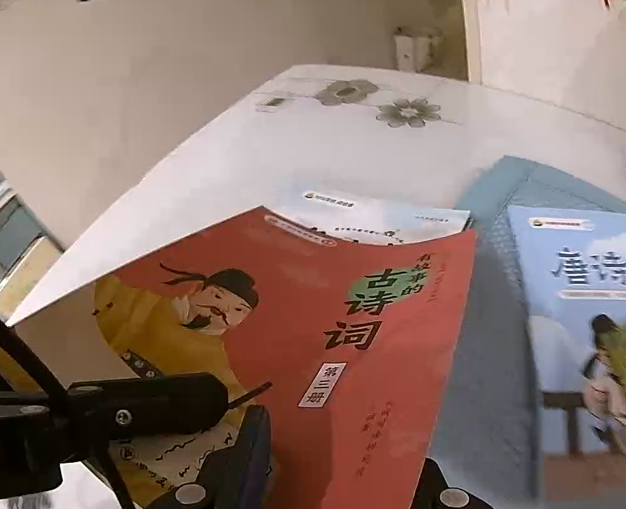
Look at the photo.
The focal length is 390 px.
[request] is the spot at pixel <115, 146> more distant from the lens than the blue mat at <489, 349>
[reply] Yes
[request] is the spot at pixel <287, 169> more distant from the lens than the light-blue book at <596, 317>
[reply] Yes
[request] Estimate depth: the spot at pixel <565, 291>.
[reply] About 21 cm.
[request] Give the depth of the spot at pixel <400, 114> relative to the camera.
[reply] Roughly 43 cm from the viewpoint.
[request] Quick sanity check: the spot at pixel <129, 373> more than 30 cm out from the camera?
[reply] No
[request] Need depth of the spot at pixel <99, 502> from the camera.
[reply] The depth is 19 cm.
